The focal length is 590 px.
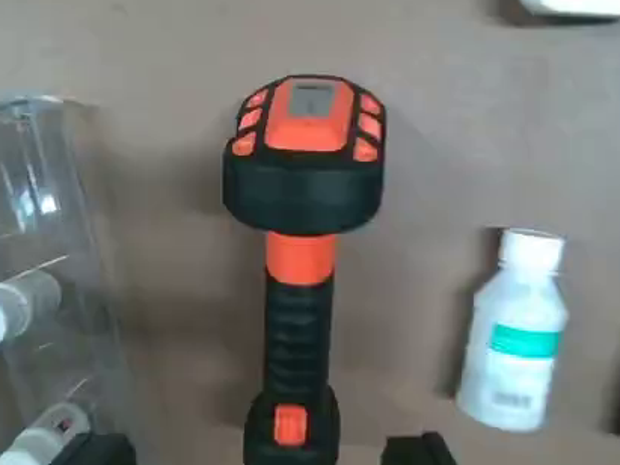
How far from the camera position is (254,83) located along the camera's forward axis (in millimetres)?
315

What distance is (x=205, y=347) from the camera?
0.343 m

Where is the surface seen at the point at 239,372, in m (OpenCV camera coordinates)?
(-0.042, 0.084, 0.344)

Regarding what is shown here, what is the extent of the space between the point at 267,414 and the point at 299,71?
0.578 ft

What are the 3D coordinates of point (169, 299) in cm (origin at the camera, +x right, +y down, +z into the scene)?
(-8.2, 4.0, 33.9)

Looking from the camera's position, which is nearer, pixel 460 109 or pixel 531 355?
pixel 531 355

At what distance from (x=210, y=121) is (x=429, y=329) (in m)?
0.169

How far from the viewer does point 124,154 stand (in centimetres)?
32.6

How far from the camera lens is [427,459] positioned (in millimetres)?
123

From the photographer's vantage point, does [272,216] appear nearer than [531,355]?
Yes

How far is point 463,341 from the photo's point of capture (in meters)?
0.333

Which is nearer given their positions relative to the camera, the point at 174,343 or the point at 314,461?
the point at 314,461

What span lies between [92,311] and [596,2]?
0.311 metres

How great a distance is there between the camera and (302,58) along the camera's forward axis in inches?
12.27

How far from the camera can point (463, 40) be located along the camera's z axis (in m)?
0.305

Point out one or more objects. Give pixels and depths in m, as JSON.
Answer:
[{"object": "barcode scanner", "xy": [300, 274], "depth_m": 0.251}]

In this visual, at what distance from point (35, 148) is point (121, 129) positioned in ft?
0.170

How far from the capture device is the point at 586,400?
0.335 metres
